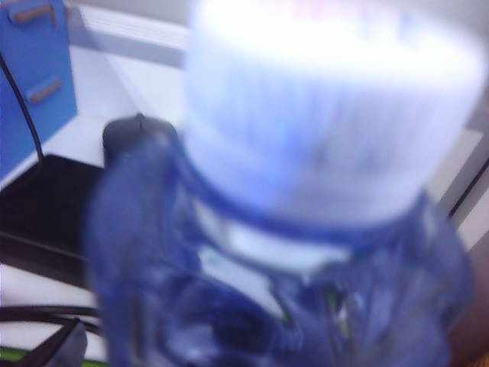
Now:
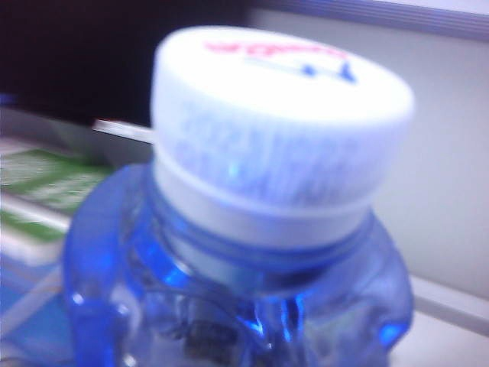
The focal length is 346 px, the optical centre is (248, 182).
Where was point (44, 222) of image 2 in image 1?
out of view
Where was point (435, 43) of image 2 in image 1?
out of view
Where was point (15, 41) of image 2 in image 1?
out of view
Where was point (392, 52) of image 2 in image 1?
out of view
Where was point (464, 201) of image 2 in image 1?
out of view
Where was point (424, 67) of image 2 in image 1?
out of view
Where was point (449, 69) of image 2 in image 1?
out of view
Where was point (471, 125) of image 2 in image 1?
out of view
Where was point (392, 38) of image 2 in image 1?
out of view
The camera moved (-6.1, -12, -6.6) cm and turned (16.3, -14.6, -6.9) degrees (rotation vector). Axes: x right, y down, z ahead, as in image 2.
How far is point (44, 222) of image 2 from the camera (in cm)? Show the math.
Same point in image 1: out of view, so can't triangulate
Depth ~ 32.4 cm
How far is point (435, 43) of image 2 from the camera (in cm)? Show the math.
Same point in image 1: out of view, so can't triangulate
Depth ~ 30.0 cm
